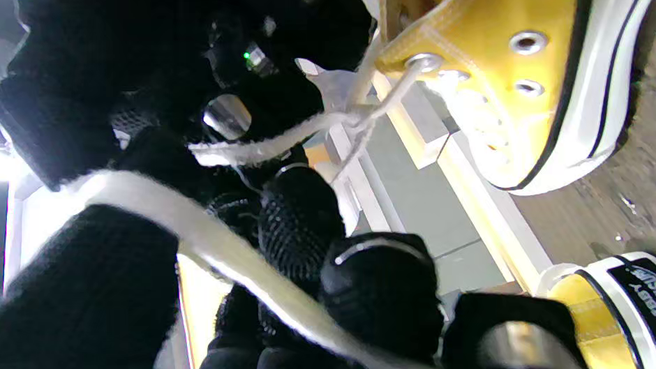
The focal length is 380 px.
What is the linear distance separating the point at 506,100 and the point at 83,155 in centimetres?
13.1

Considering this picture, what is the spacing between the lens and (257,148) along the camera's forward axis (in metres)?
0.12

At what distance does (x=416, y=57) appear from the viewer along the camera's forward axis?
0.11 meters

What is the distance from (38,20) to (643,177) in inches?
8.93

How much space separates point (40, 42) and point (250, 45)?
2.30 inches

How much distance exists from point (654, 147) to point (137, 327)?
0.18 meters

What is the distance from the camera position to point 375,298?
65mm

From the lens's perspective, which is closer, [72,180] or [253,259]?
[253,259]

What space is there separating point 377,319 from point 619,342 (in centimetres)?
18.1

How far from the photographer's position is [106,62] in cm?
11.1

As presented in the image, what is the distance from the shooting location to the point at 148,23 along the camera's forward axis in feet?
0.38

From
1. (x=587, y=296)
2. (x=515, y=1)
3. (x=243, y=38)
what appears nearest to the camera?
(x=515, y=1)

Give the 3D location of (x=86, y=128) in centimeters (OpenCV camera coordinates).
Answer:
(-7.1, -1.6, 11.0)

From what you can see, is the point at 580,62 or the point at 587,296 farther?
the point at 587,296

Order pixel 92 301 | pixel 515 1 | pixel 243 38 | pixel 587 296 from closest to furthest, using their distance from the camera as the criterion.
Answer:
1. pixel 92 301
2. pixel 515 1
3. pixel 243 38
4. pixel 587 296

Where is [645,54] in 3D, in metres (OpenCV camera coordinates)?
(0.103, -0.042, 0.127)

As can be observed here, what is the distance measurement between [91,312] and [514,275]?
0.48 metres

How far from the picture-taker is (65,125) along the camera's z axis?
0.348ft

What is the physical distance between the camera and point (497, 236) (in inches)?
18.78

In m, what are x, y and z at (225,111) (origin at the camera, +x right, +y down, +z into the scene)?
(-0.032, -0.022, 0.119)

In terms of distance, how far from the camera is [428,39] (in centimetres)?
10.4

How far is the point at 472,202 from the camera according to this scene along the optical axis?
514 millimetres
